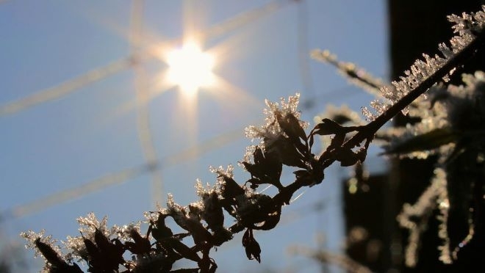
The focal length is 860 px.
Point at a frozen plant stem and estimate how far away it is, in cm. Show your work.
Location: (417, 92)
Opposite edges: (345, 147), (484, 35)
Size in pixels = sqrt((484 - 345)**2 + (147 - 35)**2) = 179 px
True size ~ 4.5 cm
Distance from the camera = focal length * true size / size in pixels = 860 * 4.5 / 179 = 21.6 cm
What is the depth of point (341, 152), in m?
0.225
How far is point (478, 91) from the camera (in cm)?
18.3
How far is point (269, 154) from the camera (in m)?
0.231
